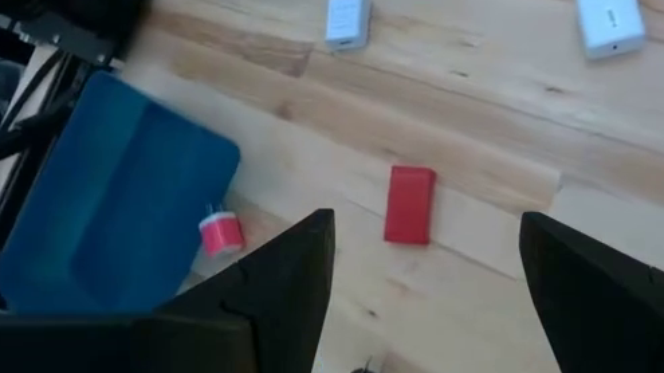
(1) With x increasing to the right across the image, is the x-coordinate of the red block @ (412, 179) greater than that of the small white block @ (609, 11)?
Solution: no
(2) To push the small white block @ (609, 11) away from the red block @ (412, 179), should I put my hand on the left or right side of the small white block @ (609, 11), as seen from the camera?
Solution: left
